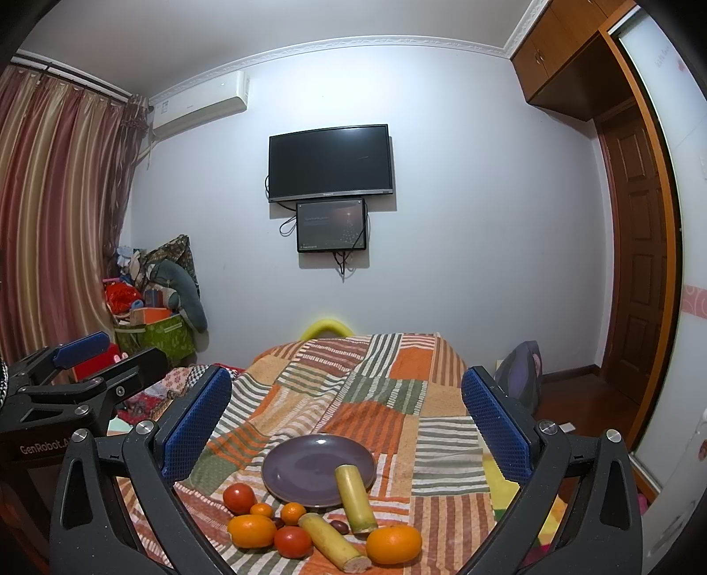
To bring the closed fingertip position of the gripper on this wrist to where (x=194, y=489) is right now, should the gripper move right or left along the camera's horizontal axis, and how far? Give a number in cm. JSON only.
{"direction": "left", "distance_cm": 24.5}

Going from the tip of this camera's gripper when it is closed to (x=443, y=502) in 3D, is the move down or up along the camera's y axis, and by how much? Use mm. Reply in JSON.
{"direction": "down", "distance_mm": 271}

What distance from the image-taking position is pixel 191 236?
64.37 inches

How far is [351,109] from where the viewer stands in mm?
1409

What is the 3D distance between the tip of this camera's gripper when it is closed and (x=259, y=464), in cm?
40.6

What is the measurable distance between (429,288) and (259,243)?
104.6cm

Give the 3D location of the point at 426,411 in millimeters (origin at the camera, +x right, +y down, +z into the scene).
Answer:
(194, 285, 597)

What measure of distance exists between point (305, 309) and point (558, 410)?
1725 millimetres

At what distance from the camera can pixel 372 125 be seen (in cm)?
134.9

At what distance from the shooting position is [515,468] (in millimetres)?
63

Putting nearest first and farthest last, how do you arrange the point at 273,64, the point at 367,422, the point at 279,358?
1. the point at 367,422
2. the point at 279,358
3. the point at 273,64

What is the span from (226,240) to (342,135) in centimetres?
96.6

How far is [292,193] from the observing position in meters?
1.46

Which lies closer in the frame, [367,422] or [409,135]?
[367,422]

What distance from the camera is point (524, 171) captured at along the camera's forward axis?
52.65 inches

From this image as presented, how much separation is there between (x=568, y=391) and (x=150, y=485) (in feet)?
7.08

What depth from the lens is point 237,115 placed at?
1485 mm

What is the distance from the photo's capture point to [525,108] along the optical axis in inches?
49.25

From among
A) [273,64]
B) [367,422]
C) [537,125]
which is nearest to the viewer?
[367,422]

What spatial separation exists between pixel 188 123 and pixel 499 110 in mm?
2198

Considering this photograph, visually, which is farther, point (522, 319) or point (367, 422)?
point (522, 319)

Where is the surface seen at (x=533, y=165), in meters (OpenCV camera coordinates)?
(1.214, -0.829, 1.320)

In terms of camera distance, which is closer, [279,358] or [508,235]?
[279,358]

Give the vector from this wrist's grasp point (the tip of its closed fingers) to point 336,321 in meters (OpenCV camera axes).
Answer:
(-0.053, 0.130, 1.468)

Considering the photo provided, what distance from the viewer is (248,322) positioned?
1673 mm

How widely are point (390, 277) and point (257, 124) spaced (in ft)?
4.30

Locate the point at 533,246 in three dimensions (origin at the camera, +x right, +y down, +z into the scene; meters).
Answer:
(1.176, -0.292, 1.403)
